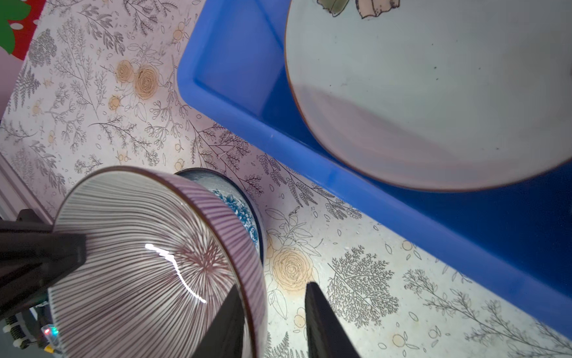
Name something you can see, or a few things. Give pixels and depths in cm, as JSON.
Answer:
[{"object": "pale green flower plate", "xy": [441, 92], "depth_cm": 14.8}]

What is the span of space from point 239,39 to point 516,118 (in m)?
0.17

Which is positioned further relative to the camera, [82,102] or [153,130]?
[82,102]

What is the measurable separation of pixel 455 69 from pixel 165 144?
27.2cm

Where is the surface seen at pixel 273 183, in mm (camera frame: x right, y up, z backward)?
(-13, -4, -214)

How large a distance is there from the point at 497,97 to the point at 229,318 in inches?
7.27

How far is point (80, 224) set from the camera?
0.367ft

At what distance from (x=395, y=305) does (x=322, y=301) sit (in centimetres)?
14.1

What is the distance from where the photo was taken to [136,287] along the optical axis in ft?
0.43

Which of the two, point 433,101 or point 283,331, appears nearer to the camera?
point 433,101

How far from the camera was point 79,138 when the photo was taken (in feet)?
0.94

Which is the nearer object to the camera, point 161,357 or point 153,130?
point 161,357

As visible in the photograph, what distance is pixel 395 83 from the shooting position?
0.508 feet

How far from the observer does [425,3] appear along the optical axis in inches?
5.90

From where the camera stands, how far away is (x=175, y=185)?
0.08 metres

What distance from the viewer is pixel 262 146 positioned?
0.368 feet

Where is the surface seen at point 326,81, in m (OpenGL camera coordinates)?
(0.029, 0.068, -0.163)

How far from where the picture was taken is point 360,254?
0.19m
